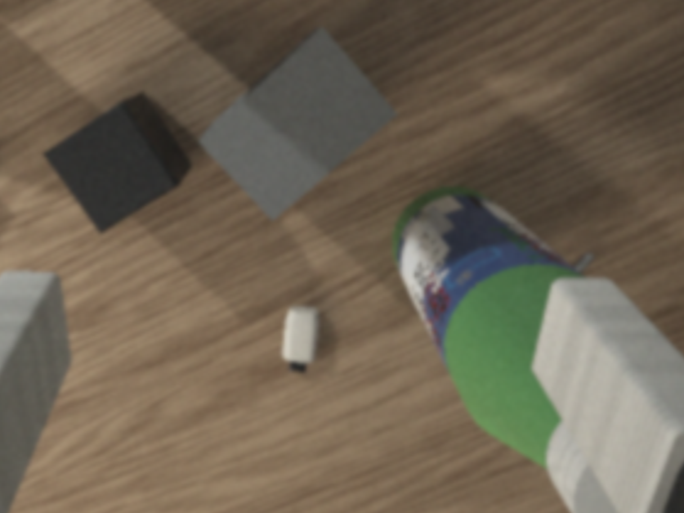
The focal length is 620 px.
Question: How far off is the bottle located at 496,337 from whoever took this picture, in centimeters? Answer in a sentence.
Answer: The range from the camera to the bottle located at 496,337 is 17.2 cm.

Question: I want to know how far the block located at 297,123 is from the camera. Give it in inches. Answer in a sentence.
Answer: The estimated depth of the block located at 297,123 from the camera is 8.5 in.

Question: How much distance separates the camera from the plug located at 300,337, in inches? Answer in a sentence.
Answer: The plug located at 300,337 sits 11.3 in from the camera.

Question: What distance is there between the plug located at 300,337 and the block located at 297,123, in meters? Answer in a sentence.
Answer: The Euclidean distance from the plug located at 300,337 to the block located at 297,123 measures 0.110 m.

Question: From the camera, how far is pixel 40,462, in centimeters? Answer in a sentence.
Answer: The distance between the lens and pixel 40,462 is 30.8 cm.

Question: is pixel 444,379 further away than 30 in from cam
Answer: No

